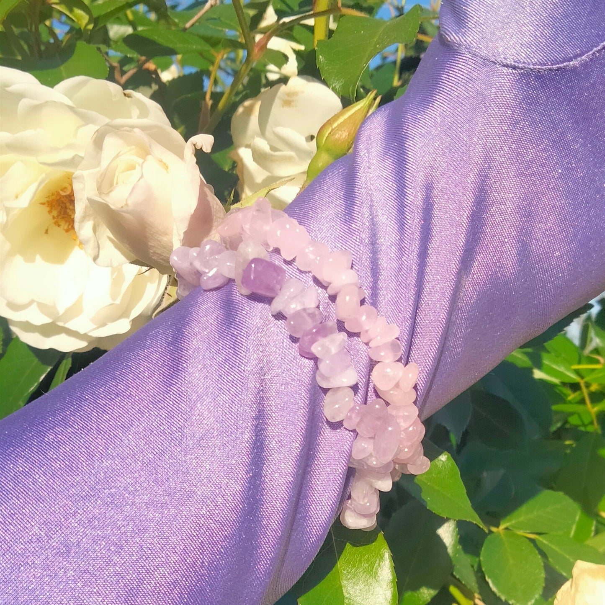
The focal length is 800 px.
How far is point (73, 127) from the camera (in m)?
0.193
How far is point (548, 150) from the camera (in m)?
0.174
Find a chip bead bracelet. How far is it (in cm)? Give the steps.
Position in the image: (322, 341)
Endpoints: (233, 210), (412, 474)
Apparent size = sqrt((412 - 233)^2 + (474 - 210)^2) = 319 px
Physical size: about 6.7 cm
Distance = focal length * physical size / apparent size = 800 * 6.7 / 319 = 16.8 cm
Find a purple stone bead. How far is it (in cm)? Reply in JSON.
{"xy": [263, 277], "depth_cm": 16.6}
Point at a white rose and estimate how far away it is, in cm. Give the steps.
Position in the image: (142, 195)
Endpoints: (130, 261), (154, 122)
Apparent size = sqrt((154 - 130)^2 + (261 - 122)^2) = 141 px
Physical size: about 3.1 cm
Distance = focal length * physical size / apparent size = 800 * 3.1 / 141 = 17.6 cm
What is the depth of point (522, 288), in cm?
18.0
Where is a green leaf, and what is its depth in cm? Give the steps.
Position in the image: (361, 47)
Endpoints: (321, 74), (419, 6)
Apparent size = sqrt((419 - 321)^2 + (74 - 6)^2) = 119 px
Physical size: about 3.1 cm
Distance = focal length * physical size / apparent size = 800 * 3.1 / 119 = 20.8 cm
